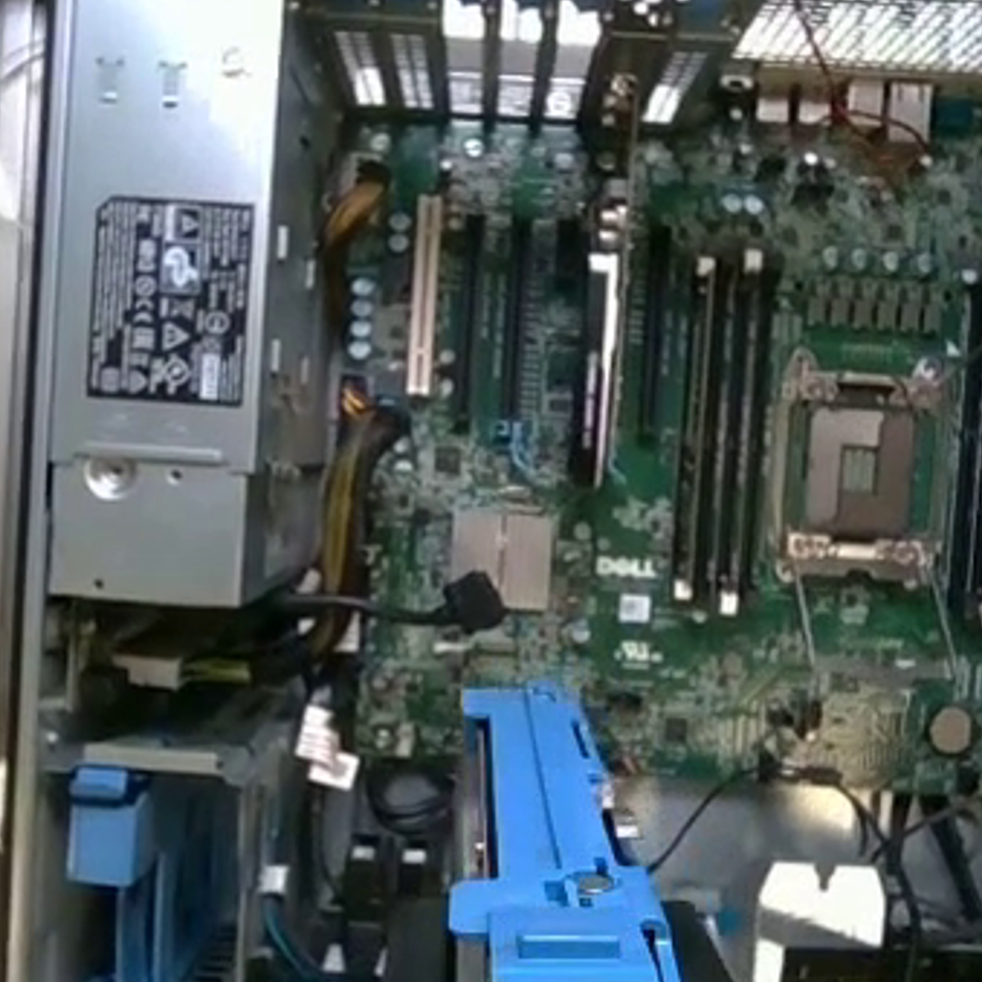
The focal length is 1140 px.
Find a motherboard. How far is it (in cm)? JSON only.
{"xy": [731, 378], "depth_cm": 50.4}
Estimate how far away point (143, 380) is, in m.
0.36
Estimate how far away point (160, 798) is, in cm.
41.0
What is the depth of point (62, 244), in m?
0.36
